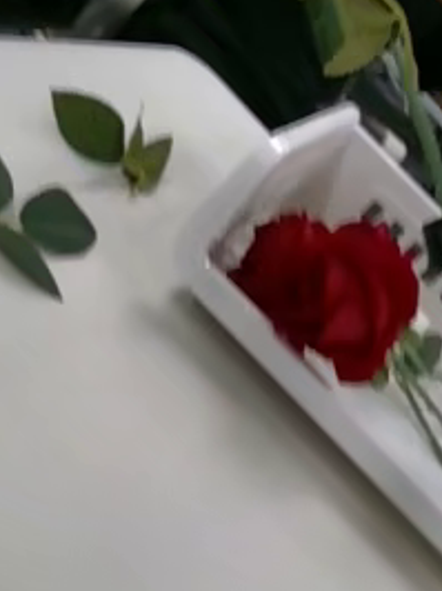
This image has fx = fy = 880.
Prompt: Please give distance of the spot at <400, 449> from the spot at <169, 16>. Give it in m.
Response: 0.883 m

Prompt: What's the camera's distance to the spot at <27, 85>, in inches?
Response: 26.1 in

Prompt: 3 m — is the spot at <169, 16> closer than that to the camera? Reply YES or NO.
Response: YES

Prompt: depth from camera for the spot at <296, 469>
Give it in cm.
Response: 55.7 cm

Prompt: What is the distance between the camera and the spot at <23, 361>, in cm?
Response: 44.8 cm

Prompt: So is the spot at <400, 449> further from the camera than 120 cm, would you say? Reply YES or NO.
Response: NO

